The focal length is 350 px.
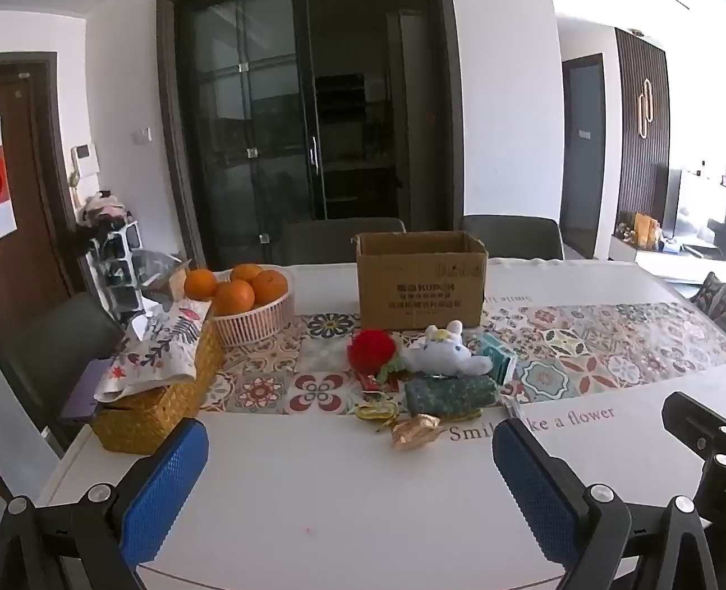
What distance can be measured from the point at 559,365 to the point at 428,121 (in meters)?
1.638

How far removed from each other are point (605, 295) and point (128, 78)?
243.7 cm

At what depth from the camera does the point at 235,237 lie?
194.4 centimetres

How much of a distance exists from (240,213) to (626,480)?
2025 mm

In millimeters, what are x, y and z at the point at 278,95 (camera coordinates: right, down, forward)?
(-434, -1071, 1579)

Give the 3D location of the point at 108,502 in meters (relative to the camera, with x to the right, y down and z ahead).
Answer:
(-0.063, 0.050, 0.056)

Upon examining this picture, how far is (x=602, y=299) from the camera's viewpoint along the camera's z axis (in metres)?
0.736

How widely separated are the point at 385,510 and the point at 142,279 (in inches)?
75.82

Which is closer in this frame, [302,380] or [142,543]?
[142,543]

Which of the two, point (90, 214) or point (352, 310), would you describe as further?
point (90, 214)

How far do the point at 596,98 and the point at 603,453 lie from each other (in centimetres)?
363.6

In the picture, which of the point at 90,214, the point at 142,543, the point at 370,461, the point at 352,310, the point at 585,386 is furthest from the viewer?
the point at 90,214

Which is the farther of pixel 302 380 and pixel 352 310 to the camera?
pixel 352 310

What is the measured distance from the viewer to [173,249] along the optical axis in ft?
6.056

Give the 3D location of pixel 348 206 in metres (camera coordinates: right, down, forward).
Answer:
(-0.087, -0.537, 2.047)

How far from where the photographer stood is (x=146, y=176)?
164.1cm

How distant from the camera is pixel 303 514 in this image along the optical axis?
322mm

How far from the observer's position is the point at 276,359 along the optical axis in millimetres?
594

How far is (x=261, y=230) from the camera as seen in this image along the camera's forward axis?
1922 millimetres

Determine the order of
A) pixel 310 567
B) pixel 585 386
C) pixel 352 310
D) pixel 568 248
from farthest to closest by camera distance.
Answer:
pixel 568 248, pixel 352 310, pixel 585 386, pixel 310 567

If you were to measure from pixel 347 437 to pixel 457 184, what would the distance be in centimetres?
155.0

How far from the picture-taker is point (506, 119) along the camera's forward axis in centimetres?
151.0

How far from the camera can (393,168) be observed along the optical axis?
1.936 metres
